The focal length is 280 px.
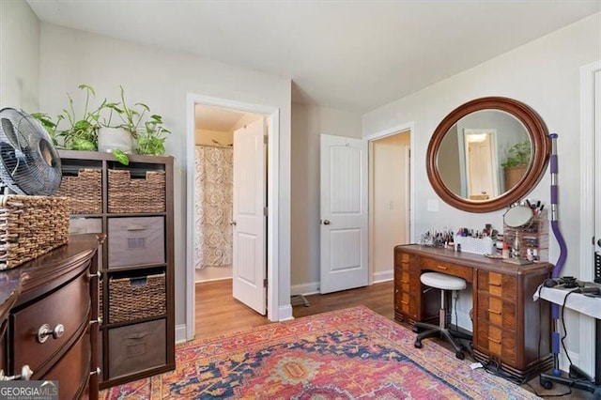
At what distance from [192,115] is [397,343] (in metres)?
2.63

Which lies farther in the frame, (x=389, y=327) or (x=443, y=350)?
(x=389, y=327)

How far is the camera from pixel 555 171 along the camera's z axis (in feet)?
6.79

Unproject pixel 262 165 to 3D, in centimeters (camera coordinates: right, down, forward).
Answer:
(-40, -36, 302)

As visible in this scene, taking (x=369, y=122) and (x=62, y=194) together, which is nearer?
(x=62, y=194)

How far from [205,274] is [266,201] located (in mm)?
2154

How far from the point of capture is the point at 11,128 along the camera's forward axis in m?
0.94

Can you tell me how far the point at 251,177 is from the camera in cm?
321

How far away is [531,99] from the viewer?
2277mm

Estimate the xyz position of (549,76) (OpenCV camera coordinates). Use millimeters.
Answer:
(1898, -940, 2170)

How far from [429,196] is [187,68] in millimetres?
2734

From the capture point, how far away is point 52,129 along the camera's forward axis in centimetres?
183

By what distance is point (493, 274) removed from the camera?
2047 millimetres

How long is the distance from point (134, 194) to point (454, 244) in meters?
2.74

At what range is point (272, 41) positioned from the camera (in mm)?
2303

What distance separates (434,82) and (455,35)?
0.85m

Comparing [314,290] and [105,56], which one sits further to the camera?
[314,290]

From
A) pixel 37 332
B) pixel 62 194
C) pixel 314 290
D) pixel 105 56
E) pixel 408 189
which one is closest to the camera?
pixel 37 332

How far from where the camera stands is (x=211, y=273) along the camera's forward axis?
4.48 m

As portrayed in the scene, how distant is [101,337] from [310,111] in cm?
320

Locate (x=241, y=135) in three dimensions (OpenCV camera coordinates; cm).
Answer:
(-70, -77, 341)

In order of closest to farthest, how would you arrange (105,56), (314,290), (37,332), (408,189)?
(37,332)
(105,56)
(314,290)
(408,189)

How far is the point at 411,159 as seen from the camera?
10.9 feet
